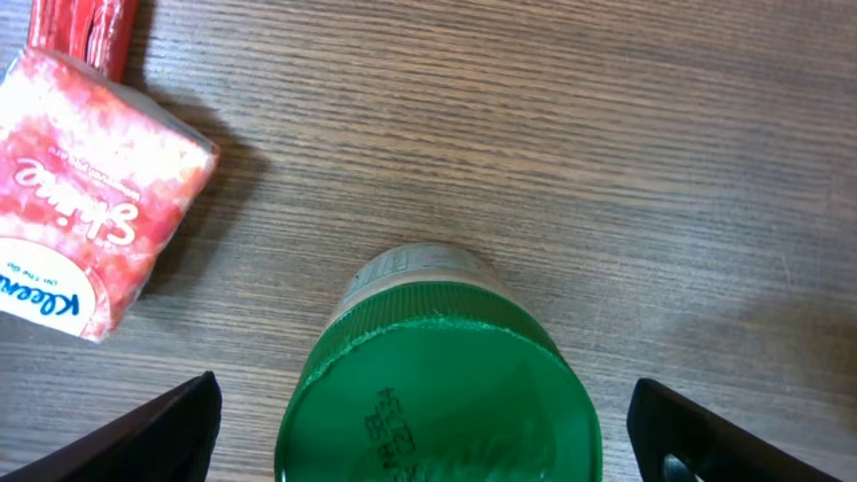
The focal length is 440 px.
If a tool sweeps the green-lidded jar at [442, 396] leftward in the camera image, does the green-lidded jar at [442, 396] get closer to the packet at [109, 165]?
yes
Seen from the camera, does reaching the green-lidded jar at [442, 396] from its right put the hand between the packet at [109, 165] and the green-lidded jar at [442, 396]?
no
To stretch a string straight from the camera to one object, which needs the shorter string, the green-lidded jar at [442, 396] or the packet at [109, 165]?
the green-lidded jar
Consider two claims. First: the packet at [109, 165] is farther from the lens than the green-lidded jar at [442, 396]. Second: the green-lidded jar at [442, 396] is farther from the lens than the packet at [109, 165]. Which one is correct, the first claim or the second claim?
the first claim
